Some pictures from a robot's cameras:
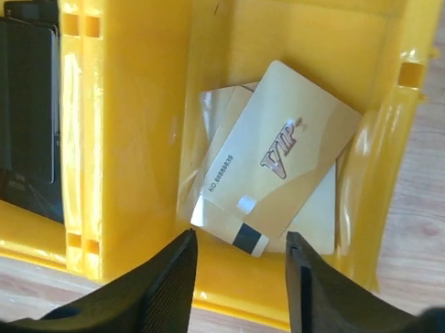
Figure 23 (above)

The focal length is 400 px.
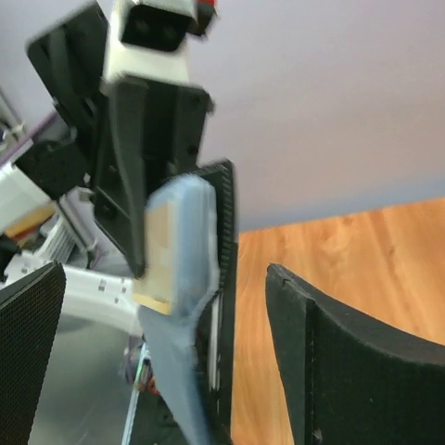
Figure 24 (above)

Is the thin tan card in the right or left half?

left

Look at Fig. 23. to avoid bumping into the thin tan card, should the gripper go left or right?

left

